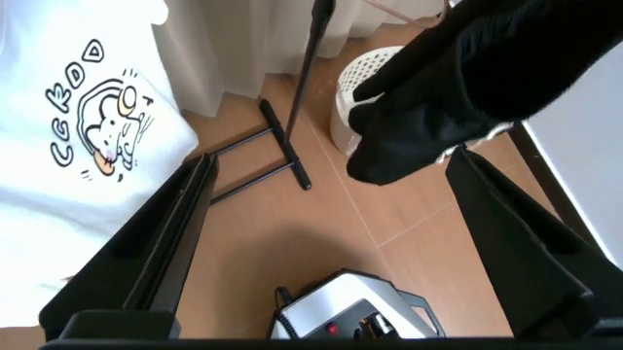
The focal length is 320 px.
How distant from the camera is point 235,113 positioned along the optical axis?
1277mm

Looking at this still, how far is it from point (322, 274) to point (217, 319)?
0.404 meters

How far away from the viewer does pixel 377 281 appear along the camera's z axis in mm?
1005

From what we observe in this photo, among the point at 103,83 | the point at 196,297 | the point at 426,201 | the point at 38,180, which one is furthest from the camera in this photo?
the point at 426,201

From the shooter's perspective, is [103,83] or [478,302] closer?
[103,83]

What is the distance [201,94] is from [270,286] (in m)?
0.709

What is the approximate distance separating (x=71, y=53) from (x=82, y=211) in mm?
210

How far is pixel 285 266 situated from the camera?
1.179 meters

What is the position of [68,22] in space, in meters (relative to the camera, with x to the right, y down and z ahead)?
(-0.279, -0.177, 0.364)

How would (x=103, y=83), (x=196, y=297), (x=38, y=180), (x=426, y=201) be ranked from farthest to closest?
(x=426, y=201), (x=196, y=297), (x=103, y=83), (x=38, y=180)

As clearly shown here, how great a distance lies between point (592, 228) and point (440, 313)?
0.730 meters

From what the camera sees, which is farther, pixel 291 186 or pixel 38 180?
pixel 291 186

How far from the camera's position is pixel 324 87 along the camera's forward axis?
4.463 feet

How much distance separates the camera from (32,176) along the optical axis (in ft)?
1.142

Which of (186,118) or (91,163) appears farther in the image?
(186,118)

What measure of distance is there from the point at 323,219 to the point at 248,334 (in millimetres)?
490

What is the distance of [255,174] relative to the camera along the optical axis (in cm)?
123.5

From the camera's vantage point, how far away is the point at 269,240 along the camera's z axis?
1.191 meters

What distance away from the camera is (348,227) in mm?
1237

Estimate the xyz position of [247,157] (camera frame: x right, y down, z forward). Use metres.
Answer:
(-0.241, -0.069, 1.246)

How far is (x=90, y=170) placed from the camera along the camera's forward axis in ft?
1.470

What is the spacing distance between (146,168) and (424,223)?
1.040 m

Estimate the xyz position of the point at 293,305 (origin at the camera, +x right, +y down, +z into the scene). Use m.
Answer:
(-0.046, 0.379, 0.921)
